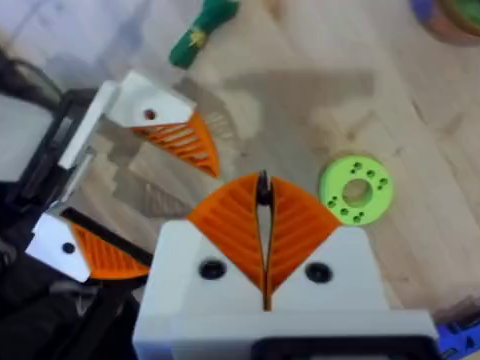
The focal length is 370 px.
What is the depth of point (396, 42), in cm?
42.4
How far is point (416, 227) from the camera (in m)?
0.482
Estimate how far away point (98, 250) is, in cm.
30.5
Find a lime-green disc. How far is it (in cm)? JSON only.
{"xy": [352, 168], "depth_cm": 44.1}
